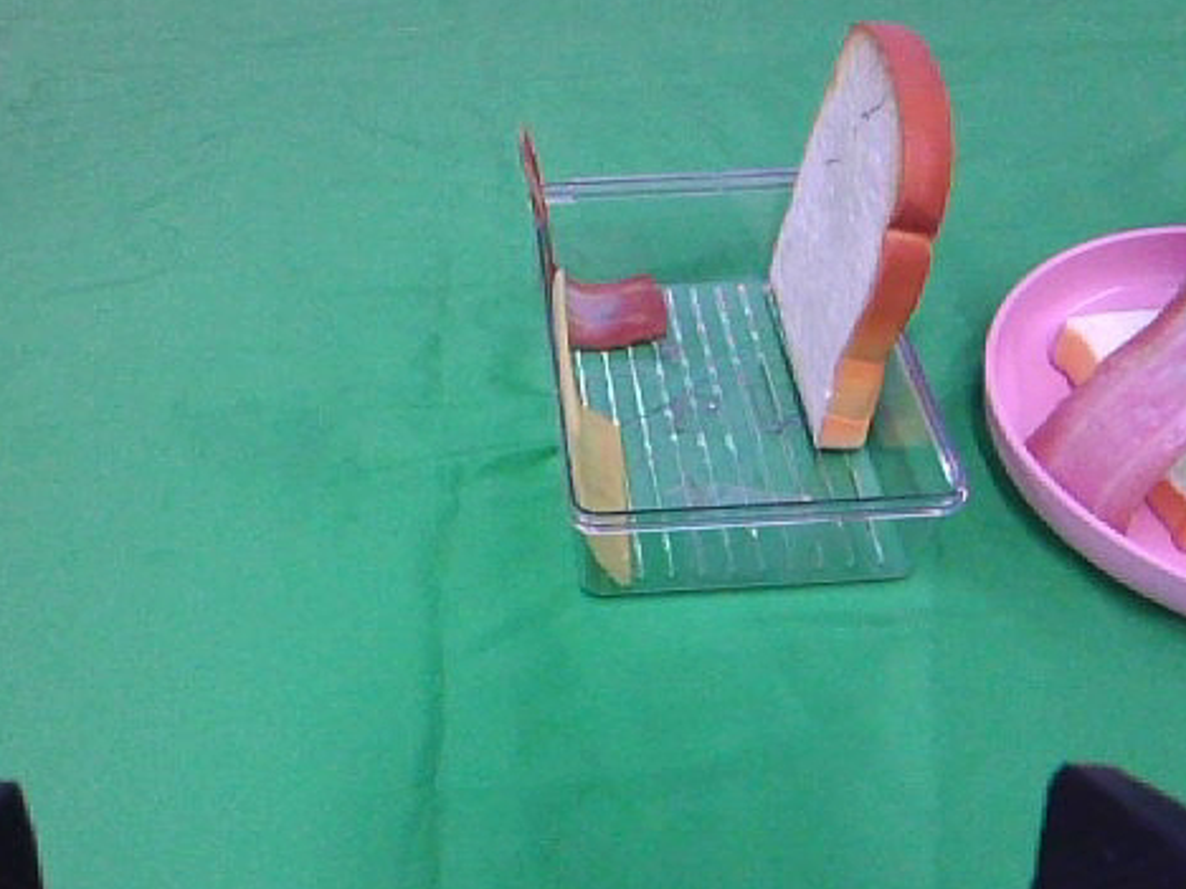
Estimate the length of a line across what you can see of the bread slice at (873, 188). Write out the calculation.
True size ≈ 13.9 cm
Edges: (805, 407), (921, 39)
Size in pixels = √((921 − 805)² + (407 − 39)²) = 386 px
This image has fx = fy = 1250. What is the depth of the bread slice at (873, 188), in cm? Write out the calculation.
Depth = focal length × true size / size in pixels = 1250 × 13.9 / 386 = 45.0 cm
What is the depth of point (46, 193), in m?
0.599
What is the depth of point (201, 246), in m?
0.574
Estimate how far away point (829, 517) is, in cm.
41.5
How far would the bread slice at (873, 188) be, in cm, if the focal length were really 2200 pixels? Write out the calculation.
Depth = focal length × true size / size in pixels = 2200 × 13.9 / 386 = 79.2 cm
